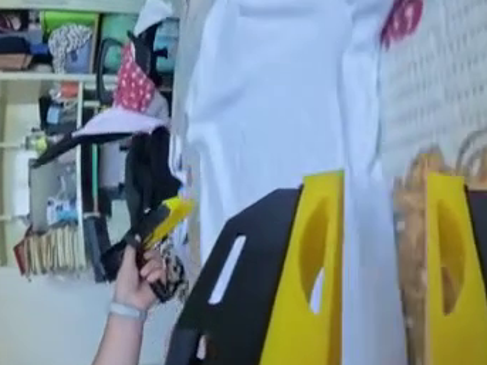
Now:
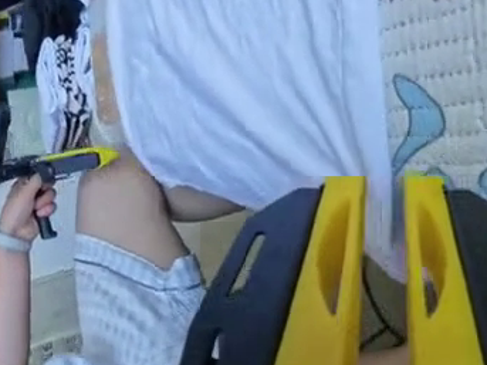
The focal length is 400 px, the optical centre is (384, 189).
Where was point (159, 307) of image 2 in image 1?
out of view
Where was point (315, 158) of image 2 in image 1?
out of view
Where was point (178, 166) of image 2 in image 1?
out of view
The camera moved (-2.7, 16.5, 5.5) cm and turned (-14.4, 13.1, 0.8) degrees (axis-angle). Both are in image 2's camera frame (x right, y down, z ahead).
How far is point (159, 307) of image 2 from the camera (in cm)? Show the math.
In image 1: out of view, so can't triangulate
Estimated depth: about 43.8 cm
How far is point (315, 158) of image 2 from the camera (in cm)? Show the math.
In image 1: out of view, so can't triangulate
Estimated depth: about 24.0 cm
